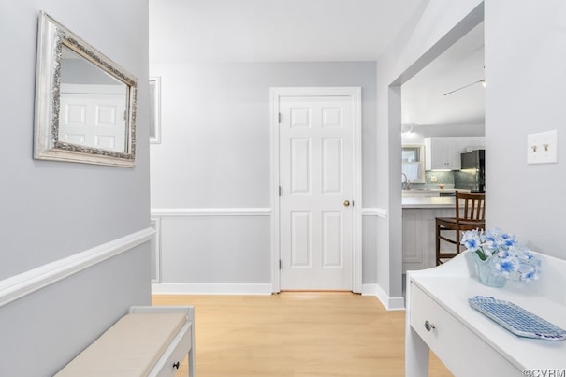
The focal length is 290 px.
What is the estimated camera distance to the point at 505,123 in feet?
4.18

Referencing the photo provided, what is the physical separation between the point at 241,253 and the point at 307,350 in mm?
1272

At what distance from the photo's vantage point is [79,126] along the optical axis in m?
1.18

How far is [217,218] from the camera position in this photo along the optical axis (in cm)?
309

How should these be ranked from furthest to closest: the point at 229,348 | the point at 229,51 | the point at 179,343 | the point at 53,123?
the point at 229,51 > the point at 229,348 > the point at 179,343 > the point at 53,123

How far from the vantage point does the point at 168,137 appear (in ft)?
10.0

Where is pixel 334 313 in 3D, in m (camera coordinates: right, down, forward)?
(0.46, 1.13, 2.63)

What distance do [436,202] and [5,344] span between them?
3.82 meters

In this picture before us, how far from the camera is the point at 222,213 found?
3072 mm

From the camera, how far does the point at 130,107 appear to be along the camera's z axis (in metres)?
1.61

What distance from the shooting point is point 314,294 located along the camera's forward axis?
3.07 meters

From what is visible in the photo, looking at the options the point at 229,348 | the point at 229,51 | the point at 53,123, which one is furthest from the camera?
the point at 229,51

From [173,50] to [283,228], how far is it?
2076 millimetres

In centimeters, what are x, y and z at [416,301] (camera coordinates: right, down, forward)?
(55, 47, 121)

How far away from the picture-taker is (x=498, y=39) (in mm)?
1305

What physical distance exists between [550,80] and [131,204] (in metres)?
2.00

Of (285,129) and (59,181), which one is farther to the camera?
(285,129)

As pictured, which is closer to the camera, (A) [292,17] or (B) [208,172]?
(A) [292,17]

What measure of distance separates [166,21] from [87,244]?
1840mm

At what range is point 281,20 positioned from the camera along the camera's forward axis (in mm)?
2221

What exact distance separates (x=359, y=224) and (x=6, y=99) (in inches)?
111

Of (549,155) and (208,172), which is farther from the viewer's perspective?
(208,172)

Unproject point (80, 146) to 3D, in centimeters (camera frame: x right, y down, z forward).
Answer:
(-83, -17, 118)
